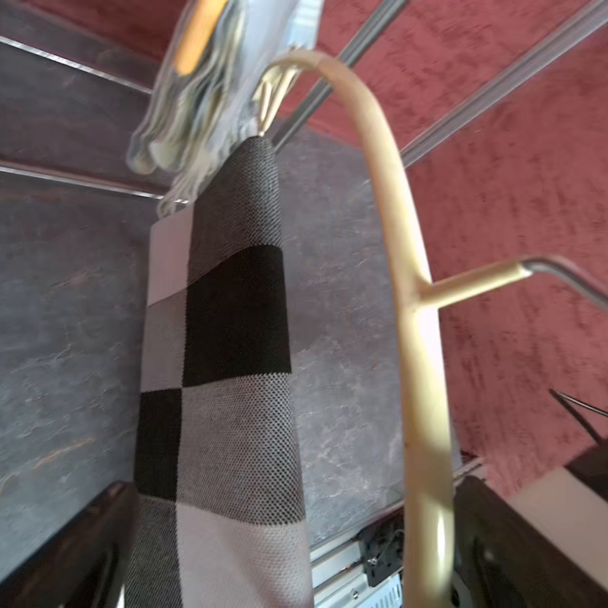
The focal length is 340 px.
### What three-part shift, in the hand's frame, reaches the plaid (inches)?
Move the gripper 1.7 inches left, 4.7 inches down and 2.3 inches forward.

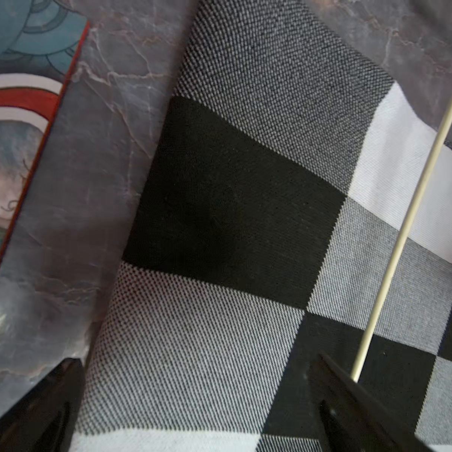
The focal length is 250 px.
### What three-part shift, in the hand's frame, reaches the cloth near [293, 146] (inches)?
Move the gripper 2.3 inches right, 2.3 inches up and 3.5 inches forward.

